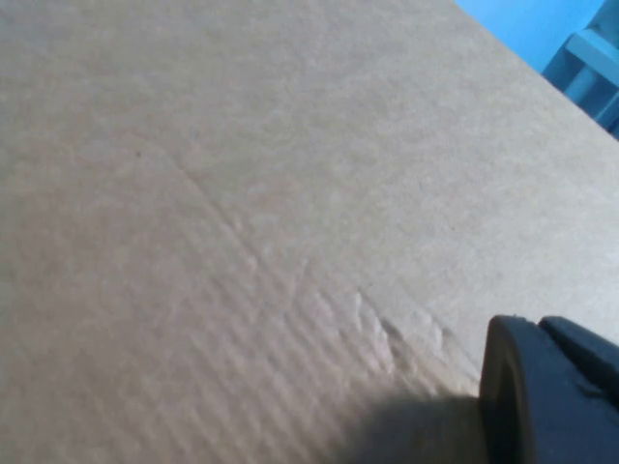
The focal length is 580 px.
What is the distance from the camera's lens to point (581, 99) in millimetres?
1254

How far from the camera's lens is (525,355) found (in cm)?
9.8

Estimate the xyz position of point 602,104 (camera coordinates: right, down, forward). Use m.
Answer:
(0.621, -0.281, 1.229)

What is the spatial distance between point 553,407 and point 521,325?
0.033m

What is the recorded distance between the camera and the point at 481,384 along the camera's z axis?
0.120 meters

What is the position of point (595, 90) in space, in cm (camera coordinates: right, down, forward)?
(60.3, -30.9, 122.2)

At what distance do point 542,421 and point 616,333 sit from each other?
9.3 centimetres

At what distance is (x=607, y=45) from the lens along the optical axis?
3.894ft

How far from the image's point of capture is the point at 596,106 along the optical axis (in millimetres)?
1241

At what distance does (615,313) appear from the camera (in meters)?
0.162

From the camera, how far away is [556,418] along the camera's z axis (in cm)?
8.1

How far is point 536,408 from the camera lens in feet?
0.272

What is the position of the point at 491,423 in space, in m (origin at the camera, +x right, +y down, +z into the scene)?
(0.035, 0.034, 0.110)

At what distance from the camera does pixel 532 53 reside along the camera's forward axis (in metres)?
1.041
